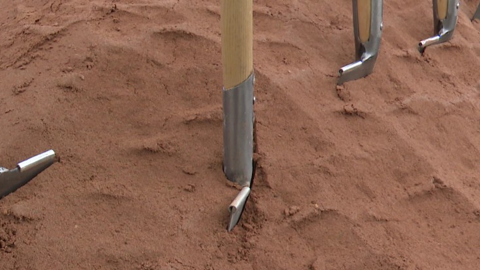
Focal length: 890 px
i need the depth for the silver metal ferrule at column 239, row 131 1.087 meters
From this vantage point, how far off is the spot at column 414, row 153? 1.193 meters
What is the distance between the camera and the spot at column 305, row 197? 1.107 meters
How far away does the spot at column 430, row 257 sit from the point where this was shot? 1.065 meters
